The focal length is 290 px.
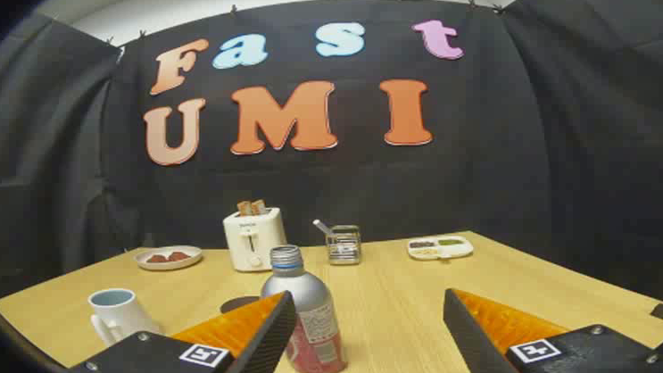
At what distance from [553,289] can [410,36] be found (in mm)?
958

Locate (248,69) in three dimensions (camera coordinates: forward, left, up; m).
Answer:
(0.889, 0.296, 0.462)

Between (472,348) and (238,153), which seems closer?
(472,348)

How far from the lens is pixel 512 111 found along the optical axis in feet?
2.636

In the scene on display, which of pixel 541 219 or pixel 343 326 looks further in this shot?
pixel 541 219

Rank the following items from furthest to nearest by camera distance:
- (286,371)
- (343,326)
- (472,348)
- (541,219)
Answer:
1. (541,219)
2. (343,326)
3. (286,371)
4. (472,348)

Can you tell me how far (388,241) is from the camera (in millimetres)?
871

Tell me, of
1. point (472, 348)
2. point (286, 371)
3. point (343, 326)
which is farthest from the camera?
point (343, 326)

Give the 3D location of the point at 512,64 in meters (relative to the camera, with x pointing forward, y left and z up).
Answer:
(0.793, -0.640, 0.514)

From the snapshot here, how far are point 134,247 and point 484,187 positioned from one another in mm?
1341

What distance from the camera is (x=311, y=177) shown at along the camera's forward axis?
2.947ft

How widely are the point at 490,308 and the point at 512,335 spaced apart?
1.08 inches

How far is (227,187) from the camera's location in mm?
916

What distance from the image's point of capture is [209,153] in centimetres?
91.4

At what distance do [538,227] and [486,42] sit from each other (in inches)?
31.33

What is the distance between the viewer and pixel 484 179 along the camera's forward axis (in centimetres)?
83.2

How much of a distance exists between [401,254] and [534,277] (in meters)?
0.362

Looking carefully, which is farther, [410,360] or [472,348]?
[410,360]

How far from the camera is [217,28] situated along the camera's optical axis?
0.889 meters

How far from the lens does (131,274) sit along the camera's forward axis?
61.8 cm

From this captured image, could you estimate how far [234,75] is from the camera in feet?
2.929

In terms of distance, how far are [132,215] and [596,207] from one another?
1.665 m

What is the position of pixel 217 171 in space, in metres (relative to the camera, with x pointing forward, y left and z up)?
(0.915, 0.387, 0.056)
